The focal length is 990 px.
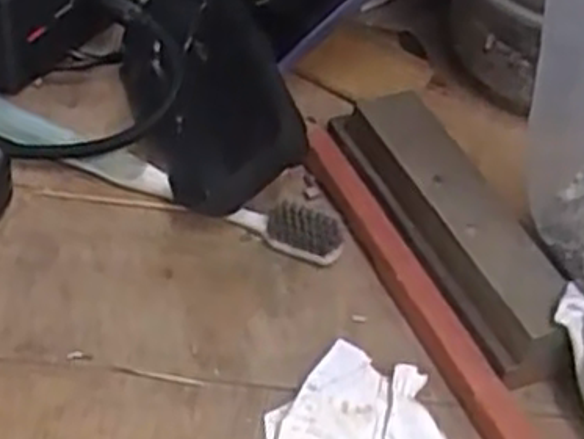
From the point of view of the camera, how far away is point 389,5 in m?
0.454

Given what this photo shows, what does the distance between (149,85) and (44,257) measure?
99mm

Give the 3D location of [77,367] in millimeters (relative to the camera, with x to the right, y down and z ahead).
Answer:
(-67, 46, 307)

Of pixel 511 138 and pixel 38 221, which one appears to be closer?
pixel 38 221

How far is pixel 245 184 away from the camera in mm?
339

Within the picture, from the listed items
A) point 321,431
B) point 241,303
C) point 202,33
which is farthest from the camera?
point 202,33

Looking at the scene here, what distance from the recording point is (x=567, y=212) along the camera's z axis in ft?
1.118

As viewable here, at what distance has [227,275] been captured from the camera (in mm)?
342

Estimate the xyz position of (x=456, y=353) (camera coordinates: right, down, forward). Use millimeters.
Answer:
(52, 42, 320)

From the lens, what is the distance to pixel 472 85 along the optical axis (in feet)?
1.382

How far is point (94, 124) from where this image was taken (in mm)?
383

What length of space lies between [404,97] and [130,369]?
14.4 cm

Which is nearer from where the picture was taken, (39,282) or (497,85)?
(39,282)

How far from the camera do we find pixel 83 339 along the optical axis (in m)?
0.312

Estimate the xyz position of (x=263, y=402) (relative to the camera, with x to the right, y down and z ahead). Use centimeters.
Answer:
(-0.9, 5.6, 31.0)

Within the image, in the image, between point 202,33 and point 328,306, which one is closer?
point 328,306

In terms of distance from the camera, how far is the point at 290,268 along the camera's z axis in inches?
13.68

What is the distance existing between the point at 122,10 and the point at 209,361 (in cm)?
14.9

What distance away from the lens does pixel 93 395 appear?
0.993 ft

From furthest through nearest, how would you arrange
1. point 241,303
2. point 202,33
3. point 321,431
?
point 202,33
point 241,303
point 321,431

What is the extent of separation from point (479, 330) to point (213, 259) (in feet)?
0.302

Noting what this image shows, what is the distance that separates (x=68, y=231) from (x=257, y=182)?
0.226 ft

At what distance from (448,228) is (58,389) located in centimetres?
13.6
